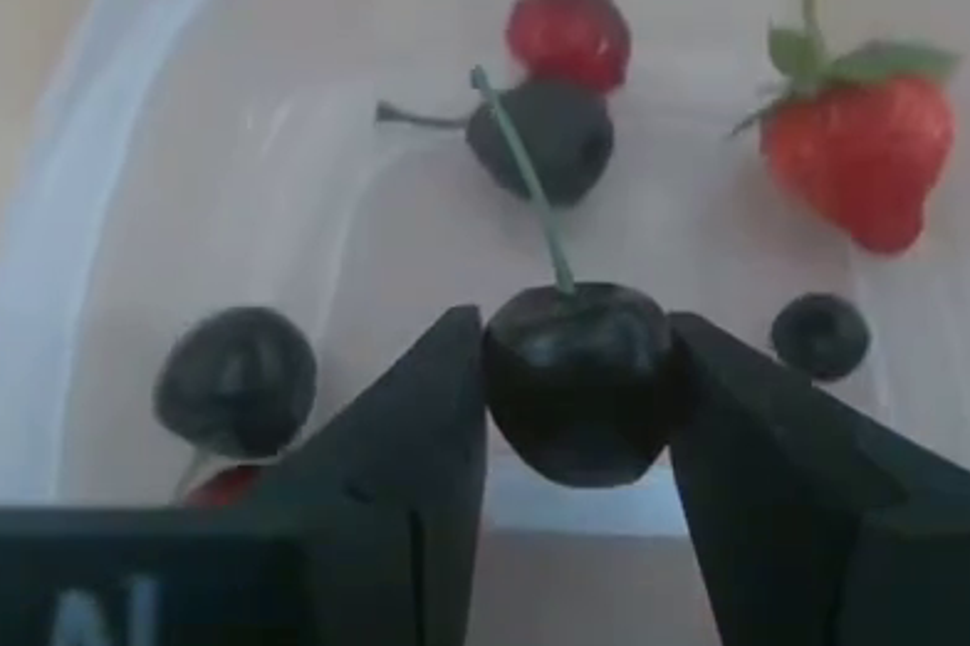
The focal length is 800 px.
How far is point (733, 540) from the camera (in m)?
0.082
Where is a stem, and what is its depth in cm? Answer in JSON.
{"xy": [508, 124], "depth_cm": 16.3}
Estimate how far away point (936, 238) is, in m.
0.156
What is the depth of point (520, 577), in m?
0.140
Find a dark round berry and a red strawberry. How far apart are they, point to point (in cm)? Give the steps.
Dark round berry: at (238, 377), depth ≈ 12.3 cm
Red strawberry: at (570, 38), depth ≈ 16.7 cm
Gap across the image ≈ 8.4 cm
Depth gap = 16.7 − 12.3 = 4.4 cm
Straight-line distance = √(gap across the image² + depth gap²) = √(8.4² + 4.4²) = 9.5 cm
